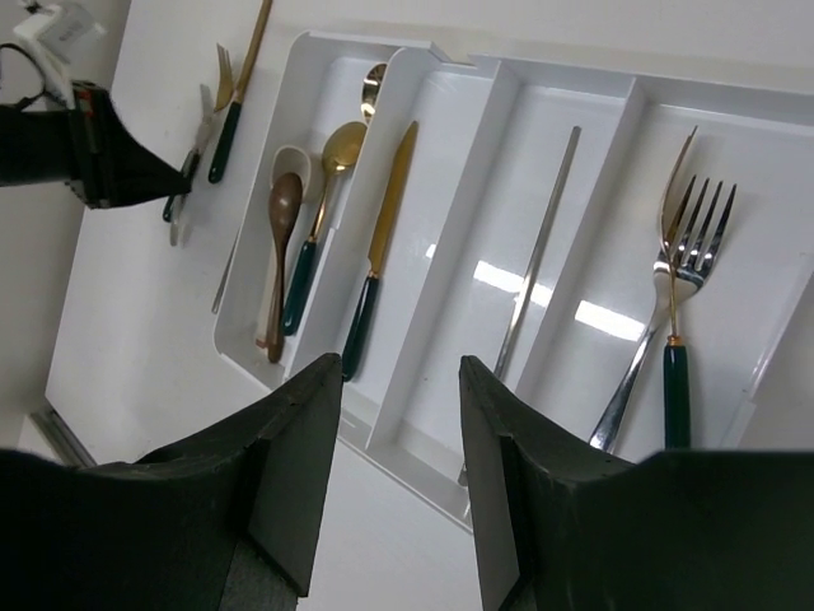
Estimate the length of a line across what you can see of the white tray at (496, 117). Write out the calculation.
Actual size ≈ 37.8 cm
Edge pixels: (236, 256), (784, 331)
Size in pixels = √((784 − 236)² + (331 − 256)²) = 553 px
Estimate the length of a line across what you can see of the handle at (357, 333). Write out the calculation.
Actual size ≈ 8.1 cm
Edge pixels: (344, 381), (374, 277)
Size in pixels = √((374 − 344)² + (381 − 277)²) = 108 px
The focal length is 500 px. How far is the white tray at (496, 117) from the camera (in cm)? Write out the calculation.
Depth = focal length × actual size ÷ size in pixels = 500 × 37.8 ÷ 553 = 34.2 cm
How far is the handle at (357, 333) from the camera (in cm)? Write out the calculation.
Depth = focal length × actual size ÷ size in pixels = 500 × 8.1 ÷ 108 = 37.5 cm
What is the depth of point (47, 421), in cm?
70.5
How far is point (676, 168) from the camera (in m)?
0.259
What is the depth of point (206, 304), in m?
0.500
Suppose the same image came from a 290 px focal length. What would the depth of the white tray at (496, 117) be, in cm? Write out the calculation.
Depth = focal length × actual size ÷ size in pixels = 290 × 37.8 ÷ 553 = 19.8 cm
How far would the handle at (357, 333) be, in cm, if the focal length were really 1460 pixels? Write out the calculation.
Depth = focal length × actual size ÷ size in pixels = 1460 × 8.1 ÷ 108 = 109.5 cm
